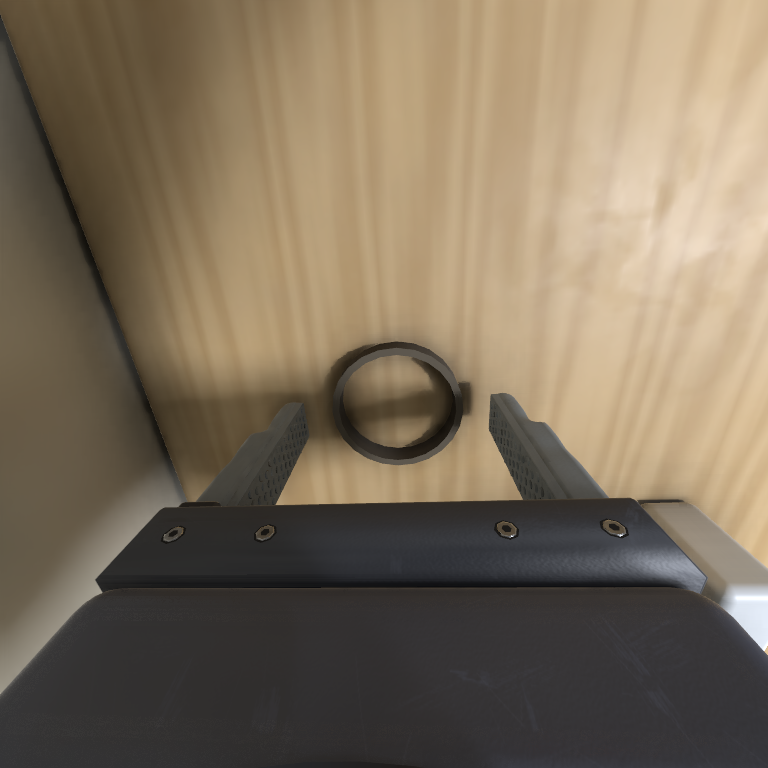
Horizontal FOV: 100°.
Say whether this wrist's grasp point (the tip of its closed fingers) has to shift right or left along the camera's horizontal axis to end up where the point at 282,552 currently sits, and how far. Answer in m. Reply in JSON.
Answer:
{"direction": "left", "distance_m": 0.026}

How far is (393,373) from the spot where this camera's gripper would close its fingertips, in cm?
2.4

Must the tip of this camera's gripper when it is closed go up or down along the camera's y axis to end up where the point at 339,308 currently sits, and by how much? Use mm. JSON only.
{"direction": "up", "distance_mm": 54}

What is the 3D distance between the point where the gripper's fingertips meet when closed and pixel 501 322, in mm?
70

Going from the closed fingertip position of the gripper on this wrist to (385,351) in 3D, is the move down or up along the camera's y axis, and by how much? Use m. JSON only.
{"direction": "up", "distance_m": 0.032}

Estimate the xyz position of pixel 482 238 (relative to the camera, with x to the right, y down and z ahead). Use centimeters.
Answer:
(4.5, -6.6, 14.7)

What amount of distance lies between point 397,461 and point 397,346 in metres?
0.066

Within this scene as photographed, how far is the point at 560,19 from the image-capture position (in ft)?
0.387

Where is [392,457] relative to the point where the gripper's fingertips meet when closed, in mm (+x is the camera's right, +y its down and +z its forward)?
(-1, 26, 19)

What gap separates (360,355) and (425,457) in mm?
67

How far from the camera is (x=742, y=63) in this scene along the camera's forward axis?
0.394 feet

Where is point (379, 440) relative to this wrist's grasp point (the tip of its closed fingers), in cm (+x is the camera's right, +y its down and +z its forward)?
(-0.9, 1.7, 2.7)

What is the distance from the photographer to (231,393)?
0.183 metres

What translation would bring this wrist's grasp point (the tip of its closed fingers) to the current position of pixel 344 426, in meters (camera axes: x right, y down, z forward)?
(-0.028, 0.007, 0.012)

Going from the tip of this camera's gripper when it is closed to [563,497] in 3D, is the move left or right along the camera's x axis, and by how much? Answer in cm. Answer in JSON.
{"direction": "right", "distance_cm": 4.4}

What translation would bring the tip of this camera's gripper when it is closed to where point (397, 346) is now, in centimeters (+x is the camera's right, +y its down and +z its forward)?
(0.0, -3.4, -0.5)

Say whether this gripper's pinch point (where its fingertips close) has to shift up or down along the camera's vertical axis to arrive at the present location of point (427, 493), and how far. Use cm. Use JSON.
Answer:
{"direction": "down", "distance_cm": 5.3}

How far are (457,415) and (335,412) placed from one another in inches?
2.53

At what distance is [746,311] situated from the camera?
0.153 metres

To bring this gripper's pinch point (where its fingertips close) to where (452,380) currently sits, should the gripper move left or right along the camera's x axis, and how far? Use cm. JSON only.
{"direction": "right", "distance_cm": 2.8}
